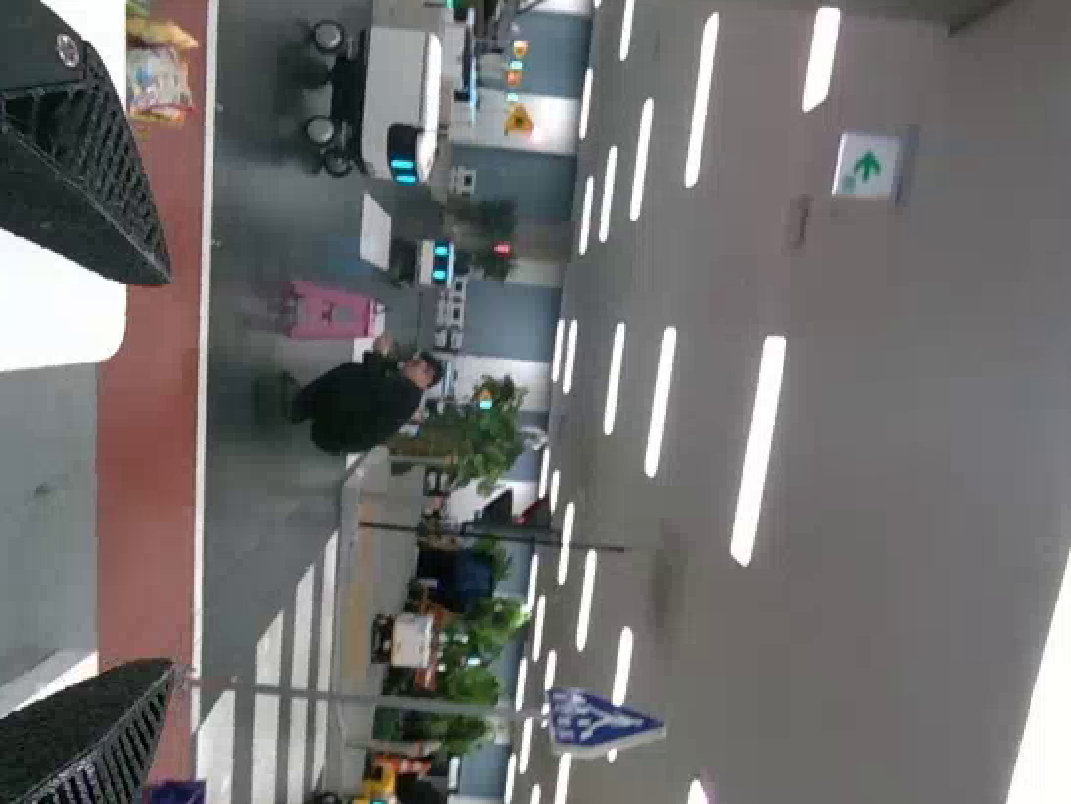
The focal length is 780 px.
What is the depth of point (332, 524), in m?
6.527
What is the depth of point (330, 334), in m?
4.676
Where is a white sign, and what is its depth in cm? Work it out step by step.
Location: (868, 166)
Edges: (864, 199), (871, 134)
Apparent size = √((871 − 864)² + (199 − 134)²) = 65 px
Real size ≈ 24.2 cm
Distance = focal length × real size / apparent size = 780 × 24.2 / 65 = 290.4 cm
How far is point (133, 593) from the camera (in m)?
2.705
